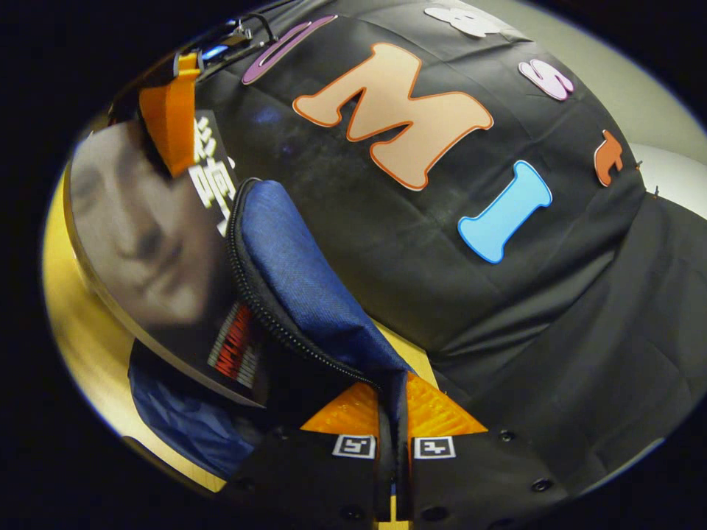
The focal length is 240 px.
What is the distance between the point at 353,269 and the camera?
0.59m

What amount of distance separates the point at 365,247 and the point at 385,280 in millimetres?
107

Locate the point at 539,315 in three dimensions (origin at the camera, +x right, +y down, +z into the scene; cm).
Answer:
(58.7, 18.5, 56.9)

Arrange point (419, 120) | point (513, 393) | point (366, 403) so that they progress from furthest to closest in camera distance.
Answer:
point (513, 393)
point (419, 120)
point (366, 403)

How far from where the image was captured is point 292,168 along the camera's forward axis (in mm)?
508

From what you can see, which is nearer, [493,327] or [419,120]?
[419,120]

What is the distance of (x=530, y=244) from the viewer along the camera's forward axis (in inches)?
20.04

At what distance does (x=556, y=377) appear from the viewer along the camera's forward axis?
46.6 cm

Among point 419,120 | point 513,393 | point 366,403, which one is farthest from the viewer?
point 513,393

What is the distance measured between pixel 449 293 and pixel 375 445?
1.903ft

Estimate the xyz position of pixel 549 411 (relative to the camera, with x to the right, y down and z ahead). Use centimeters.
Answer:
(58.7, 53.8, 40.4)

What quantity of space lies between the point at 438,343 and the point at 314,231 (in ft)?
1.69

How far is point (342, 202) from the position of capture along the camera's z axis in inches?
20.69

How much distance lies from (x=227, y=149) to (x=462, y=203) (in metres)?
0.64

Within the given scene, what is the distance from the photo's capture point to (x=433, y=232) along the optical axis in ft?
1.73

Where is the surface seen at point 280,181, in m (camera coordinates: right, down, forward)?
(-0.184, -0.228, 0.527)

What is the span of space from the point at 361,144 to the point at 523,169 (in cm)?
41.1

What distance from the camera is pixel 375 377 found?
0.11 m

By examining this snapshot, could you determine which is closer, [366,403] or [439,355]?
[366,403]

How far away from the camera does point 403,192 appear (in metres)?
0.50

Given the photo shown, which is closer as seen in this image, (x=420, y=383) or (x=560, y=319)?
(x=420, y=383)

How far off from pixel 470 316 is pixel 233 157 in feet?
2.75

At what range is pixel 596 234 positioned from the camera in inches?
18.86
